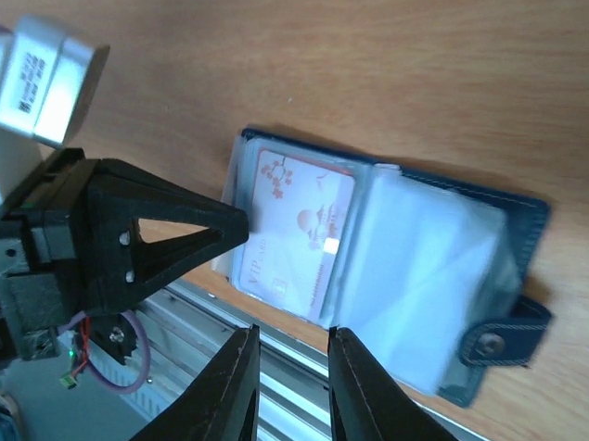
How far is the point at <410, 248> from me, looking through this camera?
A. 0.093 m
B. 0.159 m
B
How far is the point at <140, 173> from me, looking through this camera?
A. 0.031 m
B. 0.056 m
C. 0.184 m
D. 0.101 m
C
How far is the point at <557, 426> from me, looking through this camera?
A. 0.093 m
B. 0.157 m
B
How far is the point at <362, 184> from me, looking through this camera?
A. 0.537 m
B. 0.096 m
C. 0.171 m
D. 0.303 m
C
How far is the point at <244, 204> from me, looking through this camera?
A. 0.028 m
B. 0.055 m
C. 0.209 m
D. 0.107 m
C
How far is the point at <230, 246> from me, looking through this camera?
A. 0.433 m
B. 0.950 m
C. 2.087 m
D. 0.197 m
D
